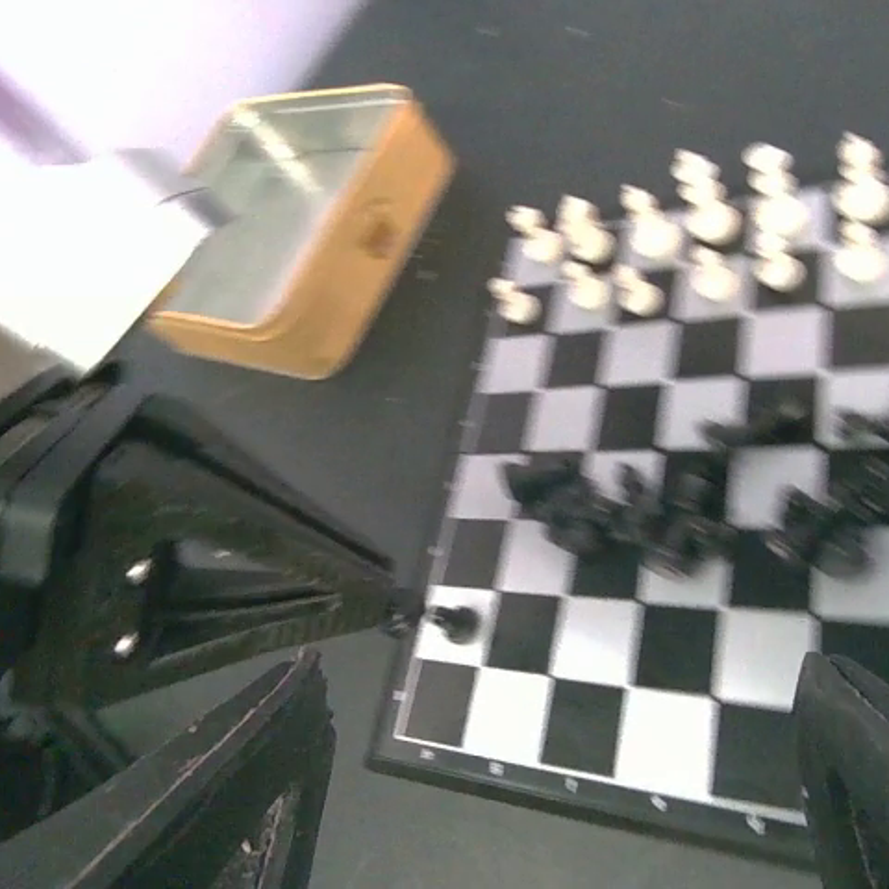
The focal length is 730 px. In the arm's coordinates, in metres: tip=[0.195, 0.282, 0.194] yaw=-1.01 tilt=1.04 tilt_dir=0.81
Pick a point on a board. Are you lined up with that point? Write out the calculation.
Board: at (619, 693)
Going straight down, the gripper lands at: (771, 800)
Gap right in the image ≈ -0.049 m
Gap up in the image ≈ 0.037 m
Image right, in the arm's axes = (cos(yaw), sin(yaw)) = (cos(-1.01), sin(-1.01)) = (0.532, -0.847)
Image up, in the arm's axes = (-sin(yaw), cos(yaw)) = (0.847, 0.532)
Move = gap right × image right + gap up × image up = -0.049 × (0.532, -0.847) + 0.037 × (0.847, 0.532) = (0.005, 0.061) m
New position = tip + move = (0.195, 0.282) + (0.005, 0.061) = (0.200, 0.343) m
Length of the move = √(0.005² + 0.061²) = 0.061 m
Lined up (within 0.02 m)? 0.061 ≥ 0.02, so no
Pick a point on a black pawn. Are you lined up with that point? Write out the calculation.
Black pawn: at (460, 621)
Going straight down, the gripper lands at: (771, 800)
Gap right in the image ≈ -0.112 m
Gap up in the image ≈ 0.069 m
Image right, in the arm's axes = (cos(yaw), sin(yaw)) = (cos(-1.01), sin(-1.01)) = (0.532, -0.847)
Image up, in the arm's axes = (-sin(yaw), cos(yaw)) = (0.847, 0.532)
Move = gap right × image right + gap up × image up = -0.112 × (0.532, -0.847) + 0.069 × (0.847, 0.532) = (-0.001, 0.132) m
New position = tip + move = (0.195, 0.282) + (-0.001, 0.132) = (0.194, 0.414) m
Length of the move = √((-0.001)² + 0.132²) = 0.132 m
Lined up (within 0.02 m)? 0.132 ≥ 0.02, so no
